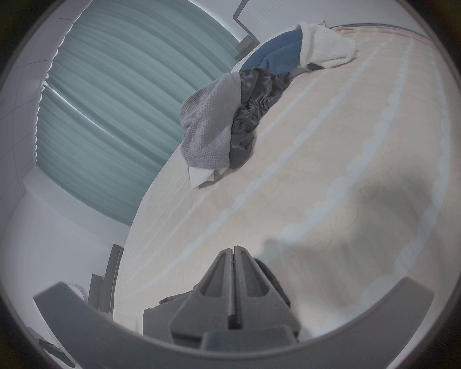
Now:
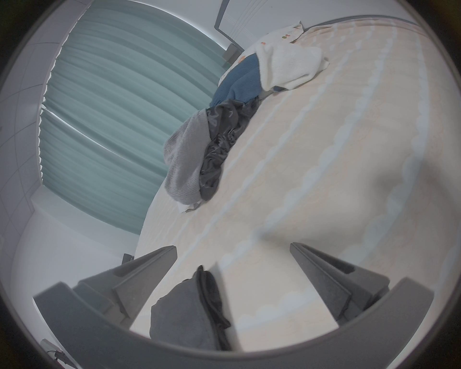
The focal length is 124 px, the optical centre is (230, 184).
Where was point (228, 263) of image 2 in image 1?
[296, 239]
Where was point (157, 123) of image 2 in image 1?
[161, 108]
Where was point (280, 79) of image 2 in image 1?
[320, 56]
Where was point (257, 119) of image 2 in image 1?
[292, 91]
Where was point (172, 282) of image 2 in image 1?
[178, 279]
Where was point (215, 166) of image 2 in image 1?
[246, 130]
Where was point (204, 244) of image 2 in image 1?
[240, 221]
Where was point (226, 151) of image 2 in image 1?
[258, 118]
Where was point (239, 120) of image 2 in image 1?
[272, 90]
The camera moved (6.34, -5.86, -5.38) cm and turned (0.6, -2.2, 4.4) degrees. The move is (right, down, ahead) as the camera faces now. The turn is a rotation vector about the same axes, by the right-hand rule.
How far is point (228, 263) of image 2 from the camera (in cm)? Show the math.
Same point in image 1: (296, 239)
Lens distortion: too large to triangulate
Depth by eye ≈ 14.2 cm
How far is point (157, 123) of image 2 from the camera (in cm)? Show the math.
Same point in image 1: (161, 108)
Lens distortion: too large to triangulate
Depth by eye ≈ 120.9 cm
